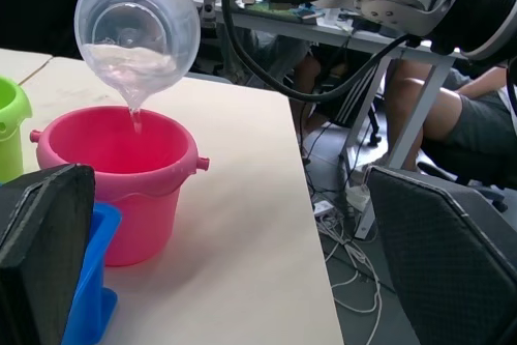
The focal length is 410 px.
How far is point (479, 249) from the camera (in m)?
0.06
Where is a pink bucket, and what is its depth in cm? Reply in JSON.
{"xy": [144, 179], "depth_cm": 25.8}
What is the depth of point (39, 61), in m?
0.66
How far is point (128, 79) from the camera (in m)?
0.31
